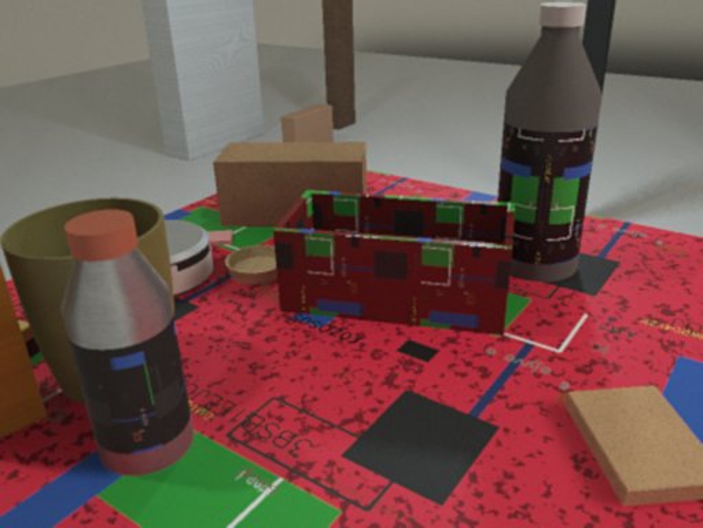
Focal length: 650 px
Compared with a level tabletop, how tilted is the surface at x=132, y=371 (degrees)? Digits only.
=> 90
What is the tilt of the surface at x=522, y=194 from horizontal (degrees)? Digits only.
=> 90
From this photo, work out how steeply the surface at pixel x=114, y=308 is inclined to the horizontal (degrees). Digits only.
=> 65
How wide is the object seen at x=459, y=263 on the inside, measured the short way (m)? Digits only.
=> 0.069
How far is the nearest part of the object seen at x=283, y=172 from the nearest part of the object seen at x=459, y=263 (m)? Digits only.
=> 0.077
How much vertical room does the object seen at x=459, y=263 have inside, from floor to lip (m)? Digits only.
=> 0.061
